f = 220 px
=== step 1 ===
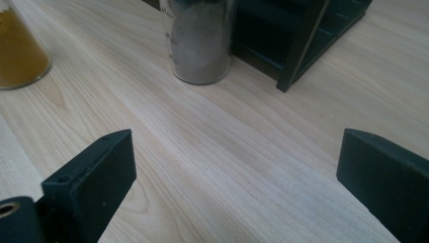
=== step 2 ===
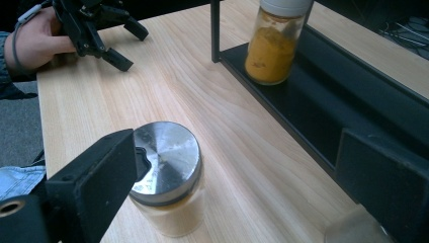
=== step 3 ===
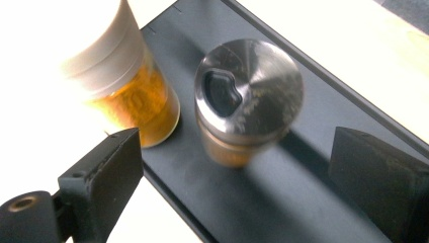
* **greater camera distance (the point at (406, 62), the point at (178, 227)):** point at (406, 62)
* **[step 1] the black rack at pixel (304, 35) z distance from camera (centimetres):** 15.3
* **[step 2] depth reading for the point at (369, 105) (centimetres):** 31.2
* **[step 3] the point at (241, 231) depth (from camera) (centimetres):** 22.0
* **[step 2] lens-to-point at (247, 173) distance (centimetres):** 25.8
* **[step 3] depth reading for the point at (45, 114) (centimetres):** 26.7
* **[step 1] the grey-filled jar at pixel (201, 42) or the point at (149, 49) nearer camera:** grey-filled jar at pixel (201, 42)
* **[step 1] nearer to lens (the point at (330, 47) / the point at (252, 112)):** point at (252, 112)
